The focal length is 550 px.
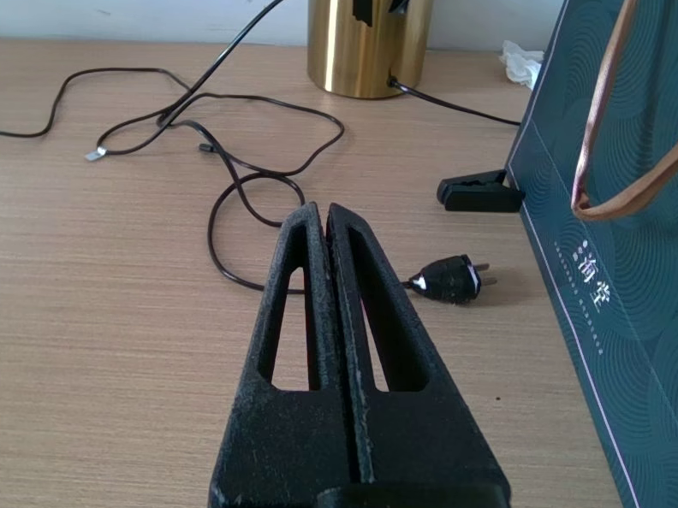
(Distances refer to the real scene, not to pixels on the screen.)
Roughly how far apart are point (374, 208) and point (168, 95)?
255mm

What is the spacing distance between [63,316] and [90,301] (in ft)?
0.064

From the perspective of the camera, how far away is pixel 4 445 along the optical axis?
0.947 ft

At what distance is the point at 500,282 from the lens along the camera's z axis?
0.408 metres

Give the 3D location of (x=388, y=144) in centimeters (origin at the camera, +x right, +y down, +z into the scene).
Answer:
(4.3, -10.0, 50.9)

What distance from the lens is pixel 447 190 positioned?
0.445 meters

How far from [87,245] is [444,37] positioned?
455 millimetres

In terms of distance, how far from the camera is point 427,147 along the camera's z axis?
511 millimetres

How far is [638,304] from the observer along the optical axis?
0.305 meters

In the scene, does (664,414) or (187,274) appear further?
(187,274)

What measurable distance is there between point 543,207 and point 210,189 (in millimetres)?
256

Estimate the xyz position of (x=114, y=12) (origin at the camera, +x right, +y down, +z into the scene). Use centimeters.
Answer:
(-25.5, -27.5, 59.6)

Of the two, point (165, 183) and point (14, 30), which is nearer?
point (165, 183)

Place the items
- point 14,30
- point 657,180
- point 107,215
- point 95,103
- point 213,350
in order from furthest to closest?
point 14,30 → point 95,103 → point 107,215 → point 213,350 → point 657,180

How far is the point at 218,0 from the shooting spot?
59.4 centimetres

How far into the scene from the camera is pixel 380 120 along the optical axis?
0.538 meters

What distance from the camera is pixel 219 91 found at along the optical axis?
0.556 m

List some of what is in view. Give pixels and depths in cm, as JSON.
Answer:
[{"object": "chunky black plug", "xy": [454, 277], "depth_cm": 37.4}, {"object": "black clip", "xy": [479, 191], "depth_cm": 44.4}]
